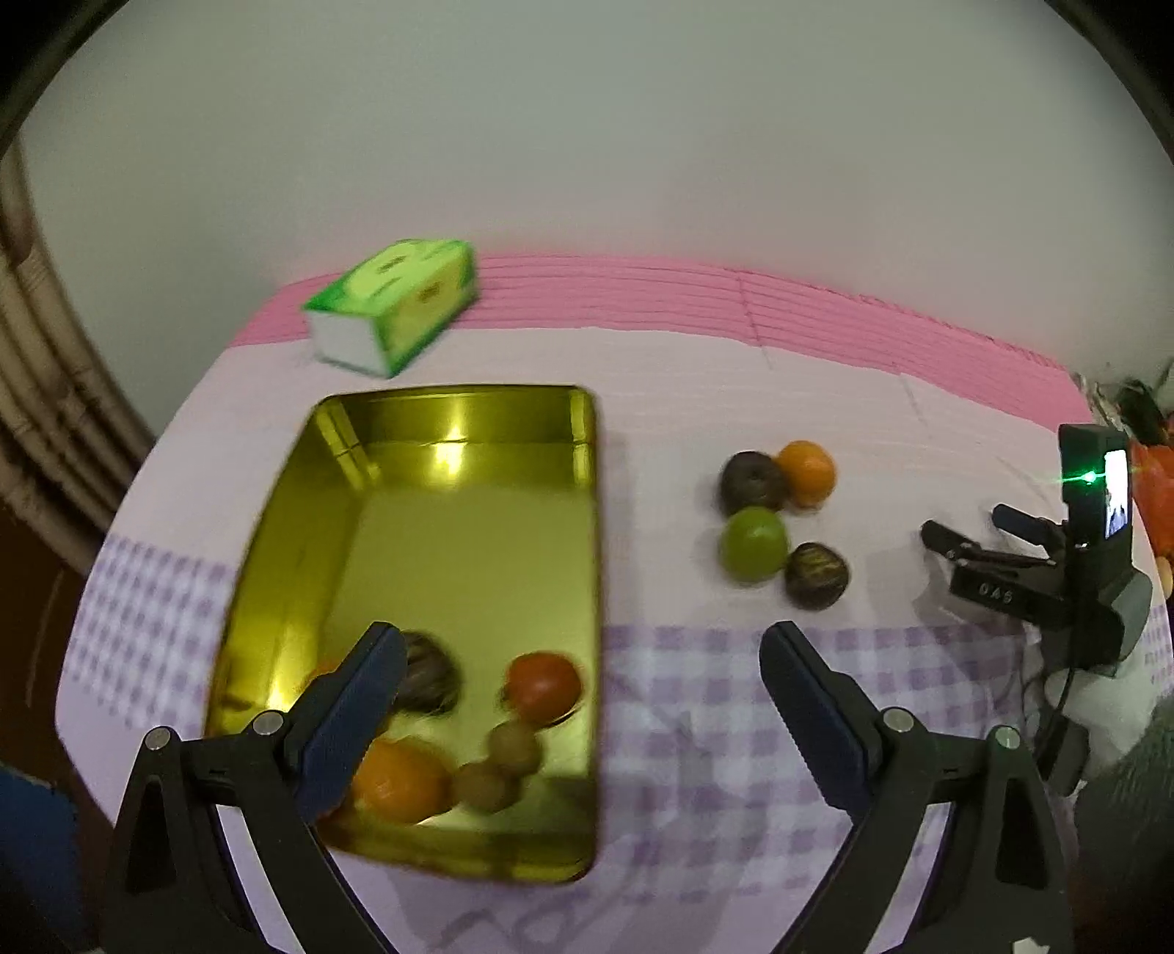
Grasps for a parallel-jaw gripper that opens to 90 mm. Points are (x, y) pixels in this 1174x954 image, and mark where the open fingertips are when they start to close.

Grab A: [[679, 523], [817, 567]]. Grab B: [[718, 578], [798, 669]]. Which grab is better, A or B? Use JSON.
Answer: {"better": "A", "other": "slips"}

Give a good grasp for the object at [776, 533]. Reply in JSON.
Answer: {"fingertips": [[704, 525], [792, 585]]}

